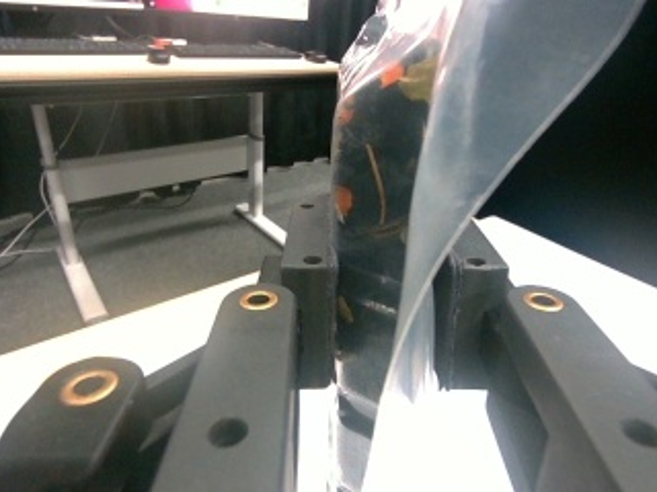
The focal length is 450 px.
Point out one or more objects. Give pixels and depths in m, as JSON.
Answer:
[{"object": "bag", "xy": [403, 154], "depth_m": 0.079}]

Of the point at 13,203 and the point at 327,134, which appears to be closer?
the point at 13,203

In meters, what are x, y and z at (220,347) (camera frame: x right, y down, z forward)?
(-0.016, 0.015, 0.067)

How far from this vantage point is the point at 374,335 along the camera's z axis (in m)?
0.092

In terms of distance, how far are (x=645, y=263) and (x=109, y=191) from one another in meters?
1.639

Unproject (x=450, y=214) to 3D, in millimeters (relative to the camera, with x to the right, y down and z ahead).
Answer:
(20, -5, 73)

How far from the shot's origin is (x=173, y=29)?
165.4 cm

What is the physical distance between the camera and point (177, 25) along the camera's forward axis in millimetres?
1658

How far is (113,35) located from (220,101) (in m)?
0.596

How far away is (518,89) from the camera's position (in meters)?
0.066

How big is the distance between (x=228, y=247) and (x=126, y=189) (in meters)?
0.439

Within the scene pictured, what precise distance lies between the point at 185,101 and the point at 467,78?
207.4 centimetres

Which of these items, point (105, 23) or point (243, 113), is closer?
point (105, 23)

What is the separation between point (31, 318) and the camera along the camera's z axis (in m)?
1.412

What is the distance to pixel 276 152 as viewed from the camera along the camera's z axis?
2432 millimetres

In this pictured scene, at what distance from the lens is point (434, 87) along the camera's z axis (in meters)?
0.073

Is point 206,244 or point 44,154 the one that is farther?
point 206,244

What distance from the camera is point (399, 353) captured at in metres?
0.082
